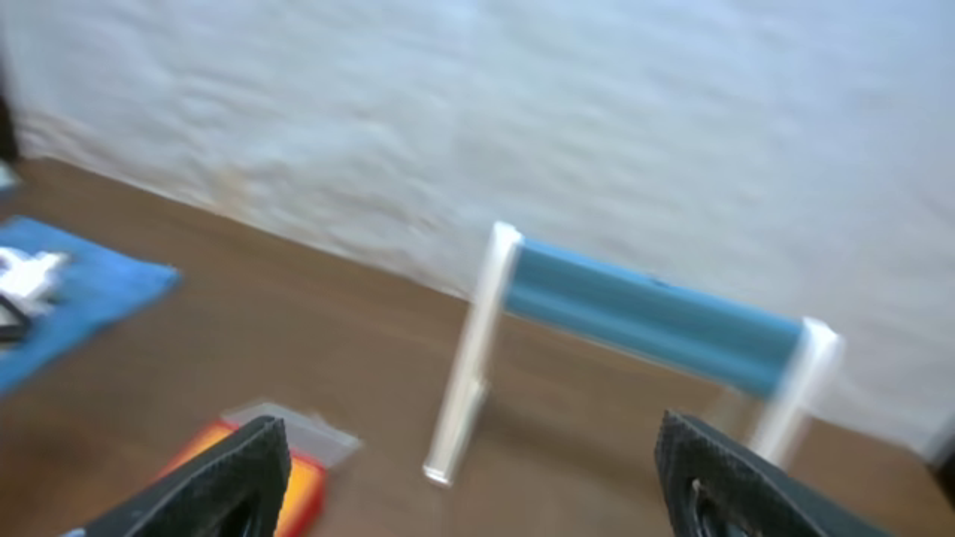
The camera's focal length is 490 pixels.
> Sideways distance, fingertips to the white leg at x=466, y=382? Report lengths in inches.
Left: 0.6 inches
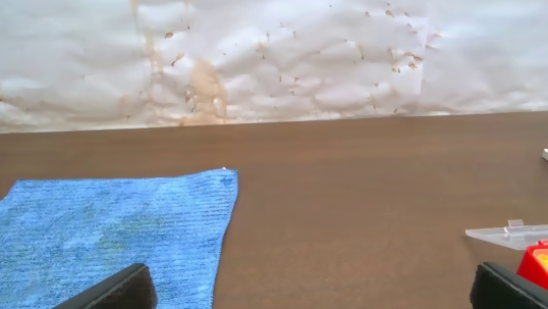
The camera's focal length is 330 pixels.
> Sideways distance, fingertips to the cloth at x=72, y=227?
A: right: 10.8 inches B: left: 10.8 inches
B
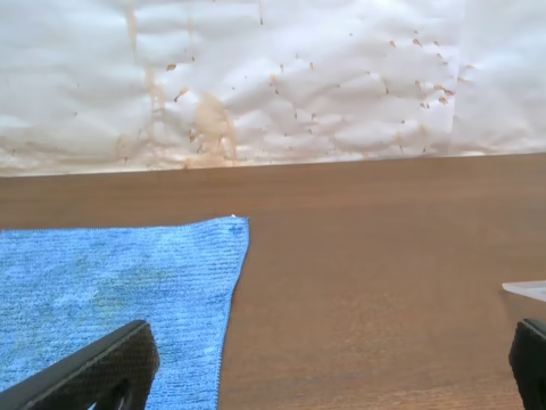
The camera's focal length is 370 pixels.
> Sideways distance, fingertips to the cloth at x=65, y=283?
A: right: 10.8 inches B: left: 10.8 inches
B
